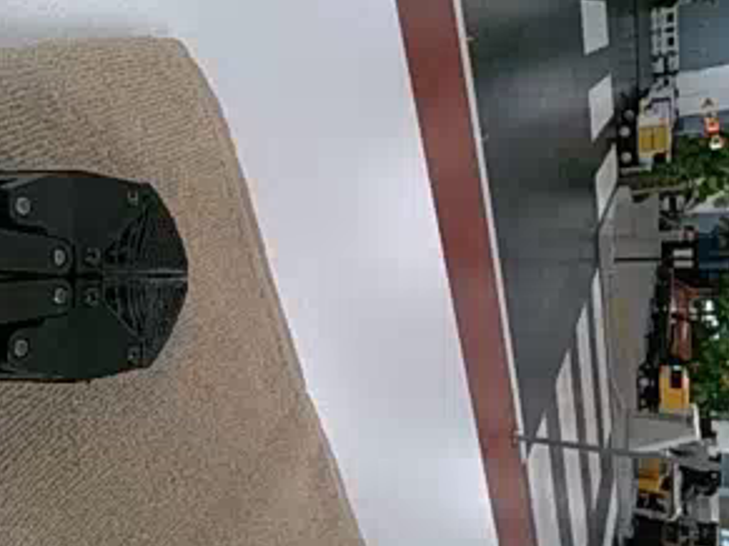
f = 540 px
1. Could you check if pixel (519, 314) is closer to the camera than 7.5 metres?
yes
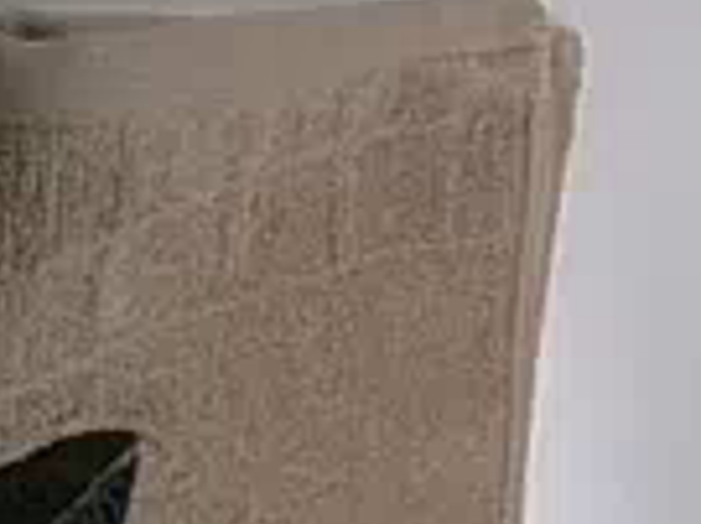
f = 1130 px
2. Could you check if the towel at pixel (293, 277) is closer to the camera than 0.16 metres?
no
